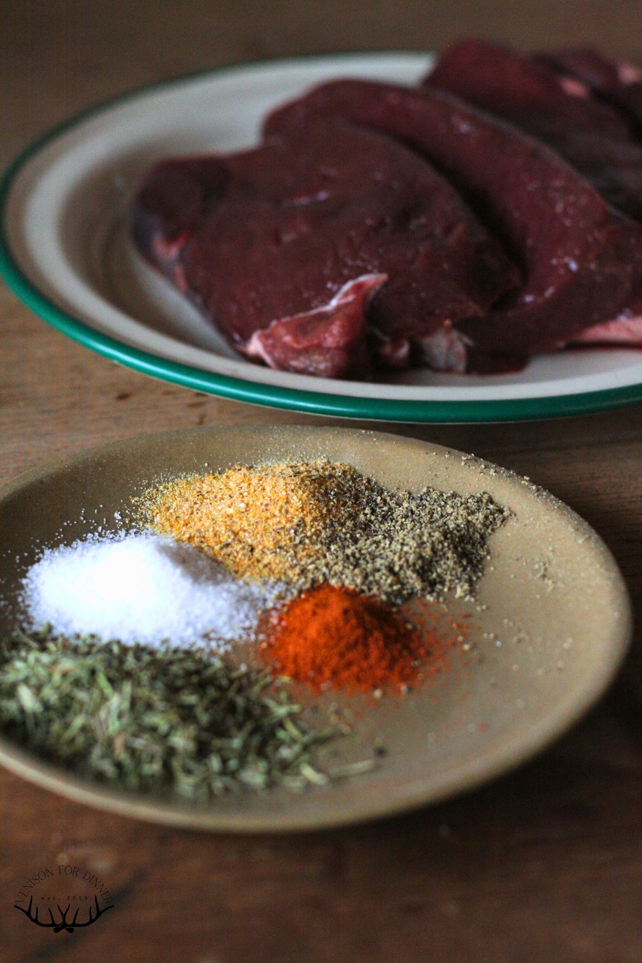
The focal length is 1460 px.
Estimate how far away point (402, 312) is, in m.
0.437
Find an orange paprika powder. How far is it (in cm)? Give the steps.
Pixel: (344, 642)
Edge pixels: (267, 631), (428, 654)
Apparent size = √((428 - 267)² + (654 - 631)²) = 163 px
Real size ≈ 3.6 cm
Distance = focal length · real size / apparent size = 1460 · 3.6 / 163 = 32.2 cm
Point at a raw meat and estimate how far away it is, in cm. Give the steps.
Pixel: (325, 251)
Edge pixels: (134, 211), (512, 289)
Apparent size = √((512 - 134)² + (289 - 211)²) = 386 px
Real size ≈ 12.2 cm
Distance = focal length · real size / apparent size = 1460 · 12.2 / 386 = 46.1 cm
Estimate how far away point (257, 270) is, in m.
0.464
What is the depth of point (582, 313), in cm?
45.1
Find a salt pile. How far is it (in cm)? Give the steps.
Pixel: (142, 592)
Edge pixels: (24, 581), (273, 604)
Apparent size = √((273 - 24)² + (604 - 581)²) = 250 px
Real size ≈ 5.7 cm
Distance = focal length · real size / apparent size = 1460 · 5.7 / 250 = 33.3 cm
